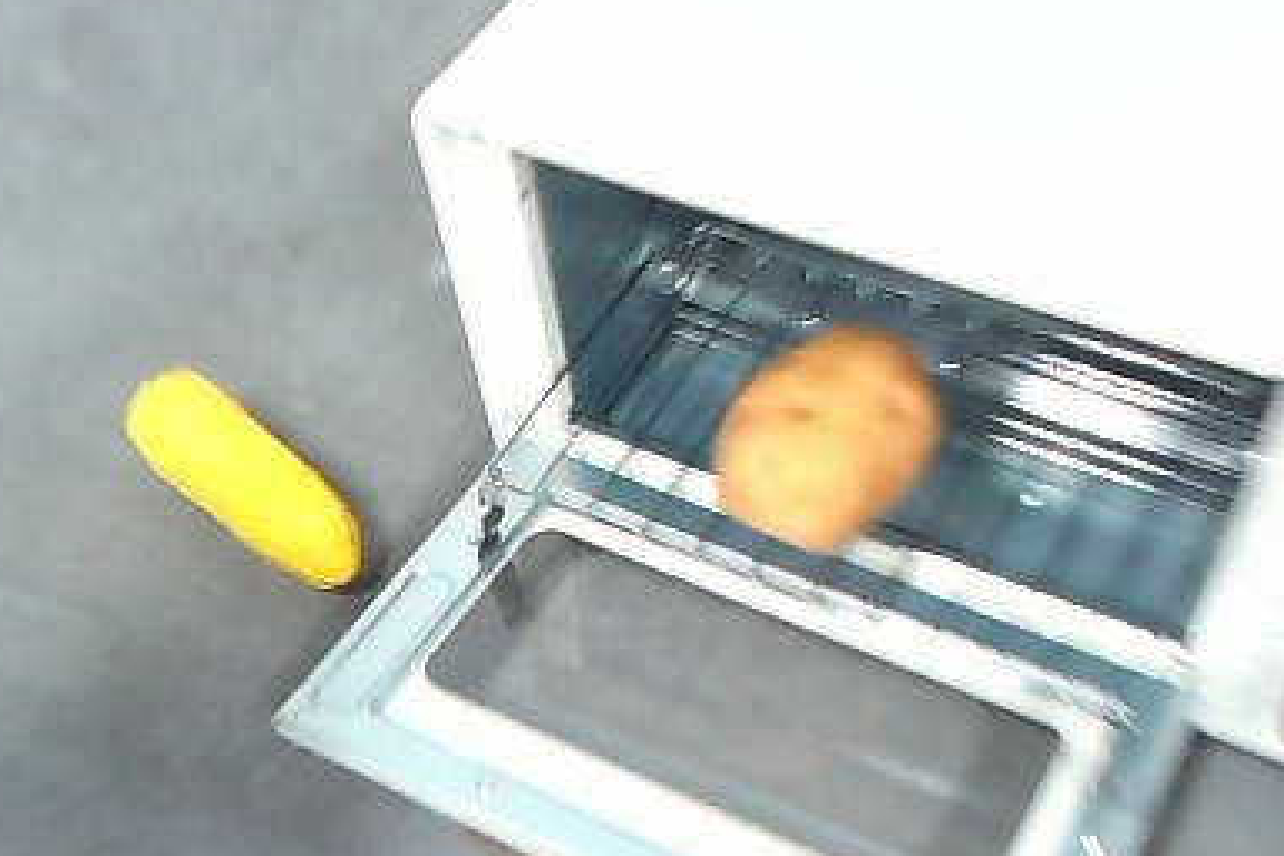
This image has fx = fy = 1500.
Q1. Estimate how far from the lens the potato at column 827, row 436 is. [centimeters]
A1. 48.2 centimeters

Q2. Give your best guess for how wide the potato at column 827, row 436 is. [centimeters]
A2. 7.9 centimeters

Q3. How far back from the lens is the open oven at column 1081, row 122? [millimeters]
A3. 454 millimeters

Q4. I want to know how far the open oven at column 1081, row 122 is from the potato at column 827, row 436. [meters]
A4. 0.120 meters

